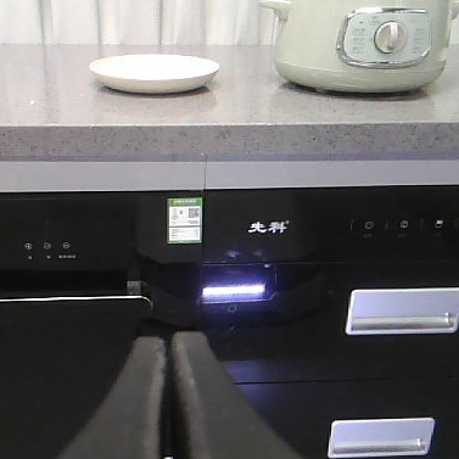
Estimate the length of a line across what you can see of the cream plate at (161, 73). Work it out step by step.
Physical span ≈ 17.2 cm
Edges: (94, 73), (214, 73)
Span in the image = 214 − 94 = 120 px
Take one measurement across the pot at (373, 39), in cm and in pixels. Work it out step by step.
Physical span ≈ 23.0 cm
Edges: (275, 39), (448, 39)
Span in the image = 448 − 275 = 173 px
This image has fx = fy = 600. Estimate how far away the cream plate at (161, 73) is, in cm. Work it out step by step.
Depth = focal length × physical span / span in the image = 600 × 17.2 / 120 = 86.0 cm
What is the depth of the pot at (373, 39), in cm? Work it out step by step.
Depth = focal length × physical span / span in the image = 600 × 23.0 / 173 = 79.8 cm
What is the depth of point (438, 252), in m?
0.820
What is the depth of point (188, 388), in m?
0.093
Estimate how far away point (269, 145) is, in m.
0.734
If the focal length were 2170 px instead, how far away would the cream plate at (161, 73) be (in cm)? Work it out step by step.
Depth = focal length × physical span / span in the image = 2170 × 17.2 / 120 = 311.0 cm
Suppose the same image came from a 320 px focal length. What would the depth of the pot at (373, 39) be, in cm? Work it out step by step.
Depth = focal length × physical span / span in the image = 320 × 23.0 / 173 = 42.5 cm
